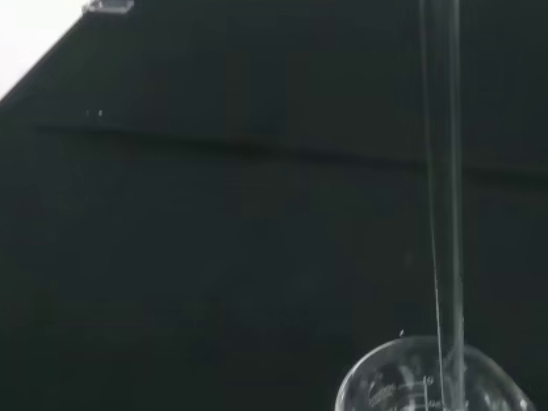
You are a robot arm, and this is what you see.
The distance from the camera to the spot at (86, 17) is 0.759 metres.
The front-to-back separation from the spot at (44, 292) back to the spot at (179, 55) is 0.183 metres.
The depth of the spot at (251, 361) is 0.441 metres.
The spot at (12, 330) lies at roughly 0.485 metres from the camera.
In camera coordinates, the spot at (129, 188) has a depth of 0.565 metres.
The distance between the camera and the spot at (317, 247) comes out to 0.497 metres.
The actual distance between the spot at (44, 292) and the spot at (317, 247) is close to 0.170 metres.
